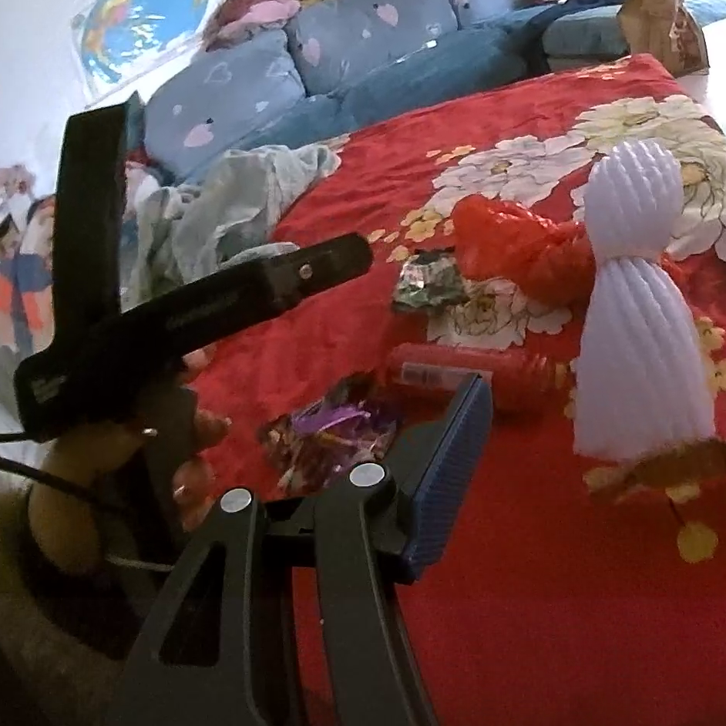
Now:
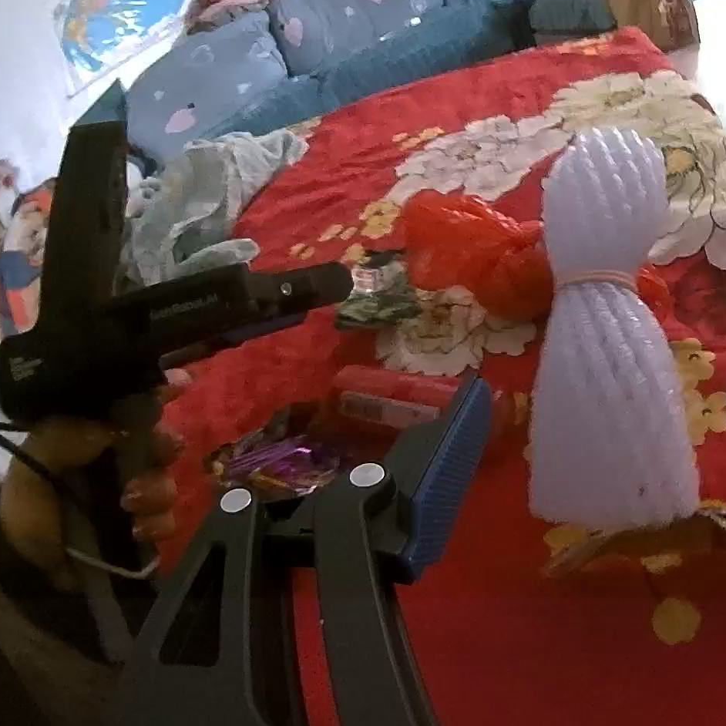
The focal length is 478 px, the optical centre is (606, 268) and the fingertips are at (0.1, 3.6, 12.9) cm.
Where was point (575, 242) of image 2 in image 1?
[612, 230]
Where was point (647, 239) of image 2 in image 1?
[667, 234]
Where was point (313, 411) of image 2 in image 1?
[372, 381]
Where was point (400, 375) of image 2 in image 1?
[454, 350]
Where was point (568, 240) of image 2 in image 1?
[606, 229]
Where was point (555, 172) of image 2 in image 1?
[593, 176]
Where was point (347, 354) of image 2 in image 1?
[401, 335]
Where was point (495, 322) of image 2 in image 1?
[534, 308]
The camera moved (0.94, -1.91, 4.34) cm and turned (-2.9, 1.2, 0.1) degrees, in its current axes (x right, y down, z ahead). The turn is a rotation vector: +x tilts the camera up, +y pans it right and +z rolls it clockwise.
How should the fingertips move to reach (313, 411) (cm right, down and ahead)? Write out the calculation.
Match in image 1: (372, 381)
Lens distortion: too large to triangulate
Depth by eye ≈ 19.3 cm
Right of the camera ≈ -14.3 cm
Down from the camera ≈ 6.9 cm
Offset = (right, down, depth) - fingertips = (-14.3, 6.9, 19.3) - (0.1, 3.6, 12.9) = (-14.4, 3.3, 6.4) cm
Would the fingertips close on that exact spot? no
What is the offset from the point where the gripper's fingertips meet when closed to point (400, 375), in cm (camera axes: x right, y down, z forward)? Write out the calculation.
Match in image 1: (454, 350)
Lens distortion: too large to triangulate
Depth by eye ≈ 20.3 cm
Right of the camera ≈ -9.6 cm
Down from the camera ≈ 5.0 cm
Offset = (right, down, depth) - fingertips = (-9.6, 5.0, 20.3) - (0.1, 3.6, 12.9) = (-9.7, 1.4, 7.4) cm
Would the fingertips close on that exact spot? no
